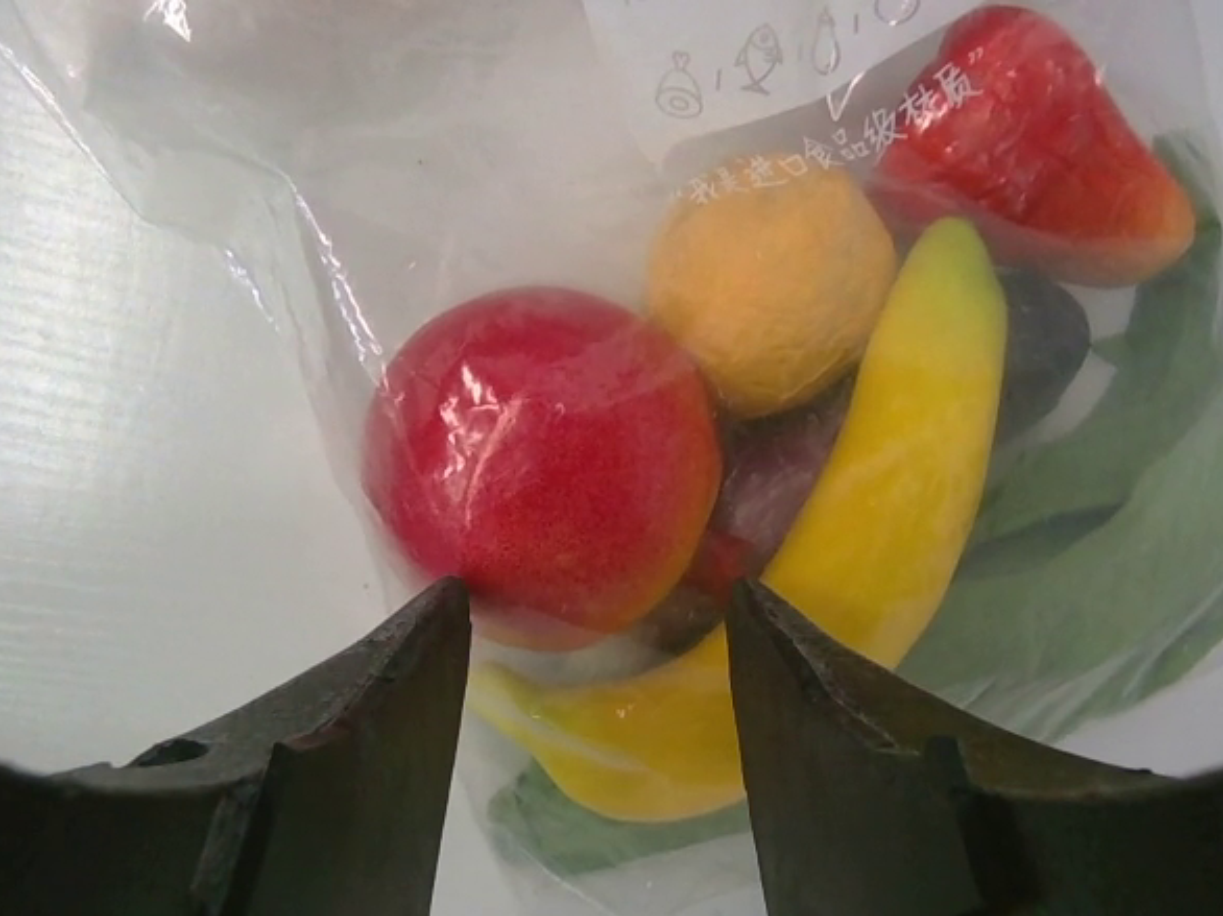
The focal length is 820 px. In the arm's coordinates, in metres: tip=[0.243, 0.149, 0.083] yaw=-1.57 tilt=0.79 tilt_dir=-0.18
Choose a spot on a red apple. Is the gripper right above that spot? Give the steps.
Red apple: at (537, 460)
Where the gripper would land: (593, 590)
Offset right in the image: about -0.011 m
Offset up in the image: about 0.025 m
Image right, in the arm's axes = (cos(yaw), sin(yaw)) = (cos(-1.57), sin(-1.57)) = (0.001, -1.000)
Image up, in the arm's axes = (-sin(yaw), cos(yaw)) = (1.000, 0.001)
Move = offset right * image right + offset up * image up = -0.011 * (0.001, -1.000) + 0.025 * (1.000, 0.001) = (0.025, 0.011) m
New position = tip + move = (0.243, 0.149) + (0.025, 0.011) = (0.268, 0.160) m
Length of the move = sqrt(0.025^2 + 0.011^2) = 0.027 m
Lined up (within 0.02 m)? 0.027 >= 0.02, so no
